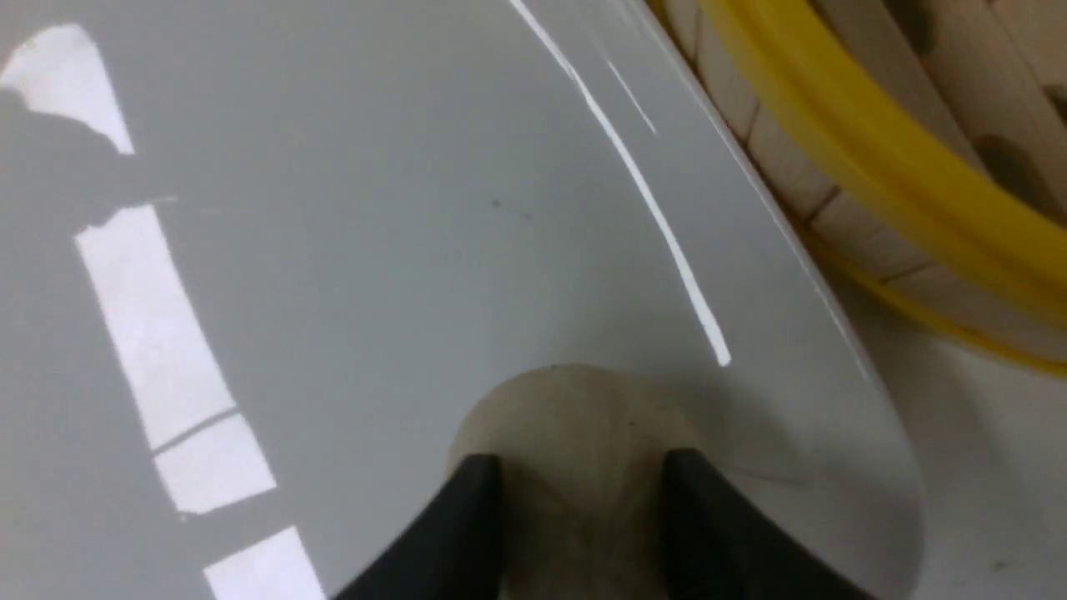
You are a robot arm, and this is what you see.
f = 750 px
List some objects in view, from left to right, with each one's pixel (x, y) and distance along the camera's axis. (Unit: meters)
- white plate: [263, 262]; 0.179 m
- yellow rimmed bamboo basket: [928, 173]; 0.101 m

